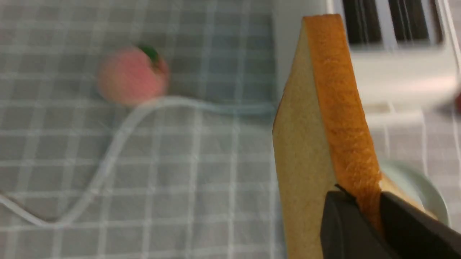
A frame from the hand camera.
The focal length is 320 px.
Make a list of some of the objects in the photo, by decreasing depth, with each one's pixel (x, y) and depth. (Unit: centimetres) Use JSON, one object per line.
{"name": "white power cord", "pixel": [136, 116], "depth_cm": 41.0}
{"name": "white plate", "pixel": [413, 182], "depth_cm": 40.7}
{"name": "pink peach", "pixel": [129, 77], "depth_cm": 35.3}
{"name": "white toaster", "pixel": [406, 56], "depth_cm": 27.5}

